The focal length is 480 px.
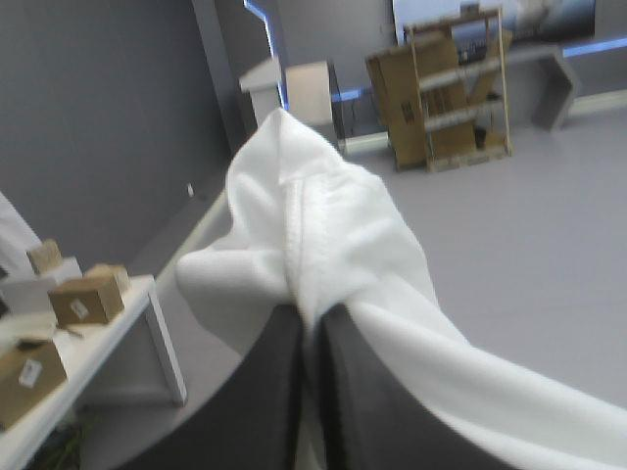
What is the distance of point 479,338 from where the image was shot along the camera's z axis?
2126mm

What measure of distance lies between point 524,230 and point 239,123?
450.0cm

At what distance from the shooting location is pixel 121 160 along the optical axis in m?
3.681

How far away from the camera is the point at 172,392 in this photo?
90.12 inches

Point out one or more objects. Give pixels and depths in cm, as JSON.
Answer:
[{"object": "shirt", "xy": [323, 225], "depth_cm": 11.9}]

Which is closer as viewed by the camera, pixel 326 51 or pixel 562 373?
pixel 562 373

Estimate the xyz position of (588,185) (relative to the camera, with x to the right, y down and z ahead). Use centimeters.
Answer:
(200.6, -18.3, 352.6)

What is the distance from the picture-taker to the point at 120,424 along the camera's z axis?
2281 millimetres

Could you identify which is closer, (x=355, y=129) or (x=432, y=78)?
(x=432, y=78)

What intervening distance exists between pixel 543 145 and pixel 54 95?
163.31 inches

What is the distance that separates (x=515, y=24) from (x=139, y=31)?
397.5cm

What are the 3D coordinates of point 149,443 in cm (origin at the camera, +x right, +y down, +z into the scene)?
(-69.8, 101.2, 212.6)

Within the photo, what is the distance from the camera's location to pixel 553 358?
1919 mm

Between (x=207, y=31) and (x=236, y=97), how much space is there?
887 millimetres

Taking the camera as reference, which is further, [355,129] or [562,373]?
[355,129]

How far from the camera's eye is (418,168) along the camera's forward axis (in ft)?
15.756

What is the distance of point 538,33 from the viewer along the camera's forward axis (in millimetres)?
5430

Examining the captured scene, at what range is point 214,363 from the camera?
8.212ft
